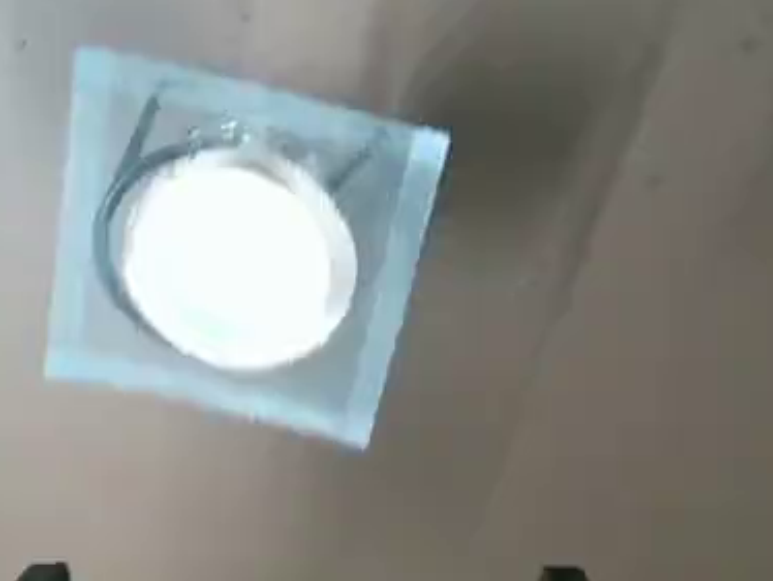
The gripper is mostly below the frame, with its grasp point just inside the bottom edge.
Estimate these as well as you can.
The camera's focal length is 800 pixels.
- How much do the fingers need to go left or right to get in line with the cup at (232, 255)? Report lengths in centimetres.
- 4 cm left
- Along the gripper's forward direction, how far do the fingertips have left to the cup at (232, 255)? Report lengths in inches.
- 6 in
